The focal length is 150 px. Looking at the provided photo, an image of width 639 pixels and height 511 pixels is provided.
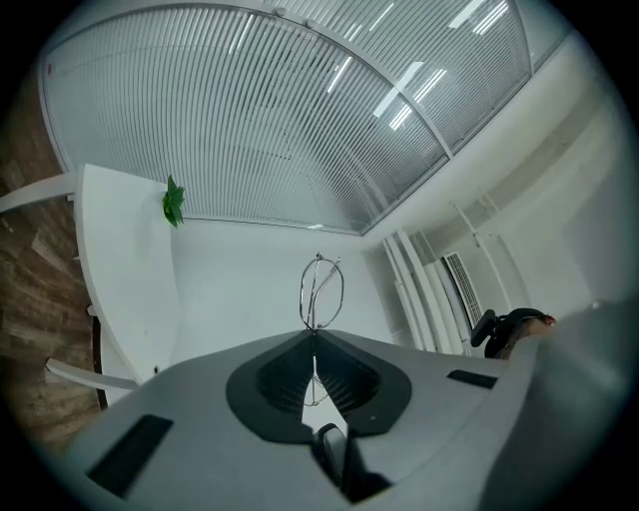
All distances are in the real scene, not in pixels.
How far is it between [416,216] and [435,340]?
1.201 metres

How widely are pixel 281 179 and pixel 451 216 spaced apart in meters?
1.806

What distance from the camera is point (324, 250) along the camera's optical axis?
57.27 inches

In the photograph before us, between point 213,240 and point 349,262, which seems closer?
point 213,240

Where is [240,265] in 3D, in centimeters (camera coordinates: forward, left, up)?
(101.3, 57.4, -7.8)

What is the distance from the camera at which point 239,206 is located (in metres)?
0.848

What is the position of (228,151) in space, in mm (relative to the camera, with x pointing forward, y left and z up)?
(541, 414, 473)

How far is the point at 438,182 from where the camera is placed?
913mm

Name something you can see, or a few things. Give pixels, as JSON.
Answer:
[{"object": "glasses", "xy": [320, 290]}]

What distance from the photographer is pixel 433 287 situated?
120.1 centimetres

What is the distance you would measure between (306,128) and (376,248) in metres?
1.447

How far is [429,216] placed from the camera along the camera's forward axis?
1.298m

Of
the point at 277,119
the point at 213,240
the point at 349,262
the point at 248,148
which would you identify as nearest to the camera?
the point at 277,119

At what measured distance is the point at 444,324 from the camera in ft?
3.506

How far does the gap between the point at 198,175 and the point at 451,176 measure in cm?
166.8

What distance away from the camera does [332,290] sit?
4.262ft

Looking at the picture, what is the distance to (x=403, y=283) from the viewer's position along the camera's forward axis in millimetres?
1392

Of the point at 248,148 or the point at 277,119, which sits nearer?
the point at 277,119
